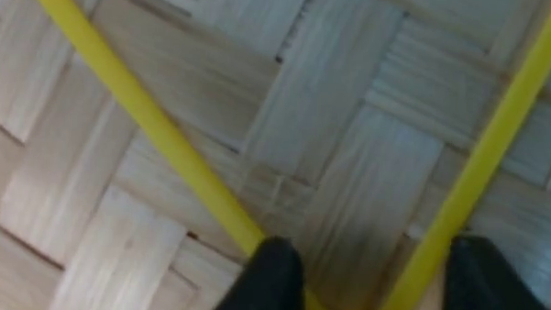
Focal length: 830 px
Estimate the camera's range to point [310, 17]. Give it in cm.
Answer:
It's 12.8 cm away.
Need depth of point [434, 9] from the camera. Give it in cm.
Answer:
Depth: 12.1 cm.
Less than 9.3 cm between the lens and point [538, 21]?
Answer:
No
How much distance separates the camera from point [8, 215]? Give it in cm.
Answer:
About 14.2 cm.
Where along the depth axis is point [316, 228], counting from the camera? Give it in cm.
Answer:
13.0 cm or so.
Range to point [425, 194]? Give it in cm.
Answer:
Roughly 12.5 cm from the viewpoint.
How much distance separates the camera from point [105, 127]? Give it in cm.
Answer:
13.9 cm, roughly.
